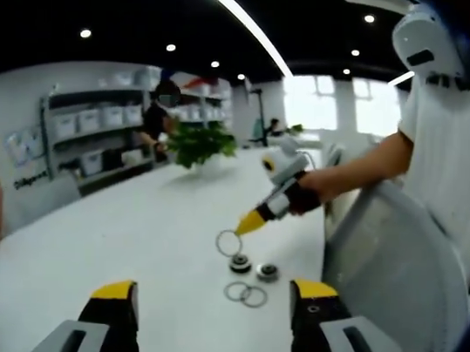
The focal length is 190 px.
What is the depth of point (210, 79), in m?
3.779
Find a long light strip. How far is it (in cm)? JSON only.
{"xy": [267, 44], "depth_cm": 233.4}
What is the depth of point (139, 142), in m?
2.984
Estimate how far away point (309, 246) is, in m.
0.374
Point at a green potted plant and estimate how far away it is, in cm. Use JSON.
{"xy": [197, 145], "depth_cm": 88.9}
